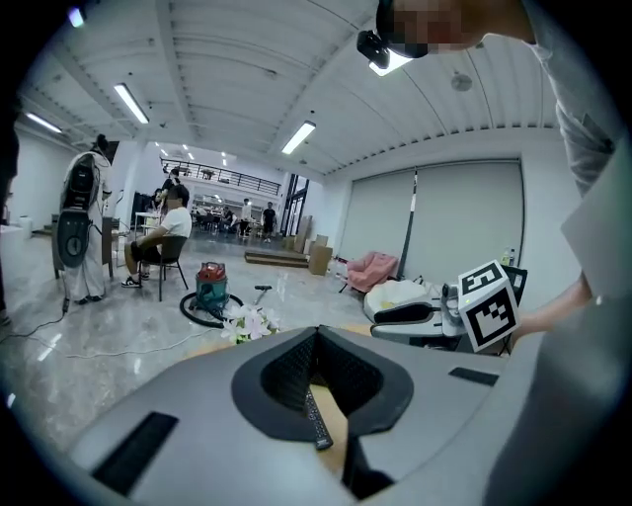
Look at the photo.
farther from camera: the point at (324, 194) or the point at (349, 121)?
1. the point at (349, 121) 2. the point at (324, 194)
2
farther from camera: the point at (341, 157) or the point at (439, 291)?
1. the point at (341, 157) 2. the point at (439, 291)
1
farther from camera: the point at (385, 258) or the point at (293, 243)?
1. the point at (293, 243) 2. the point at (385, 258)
1
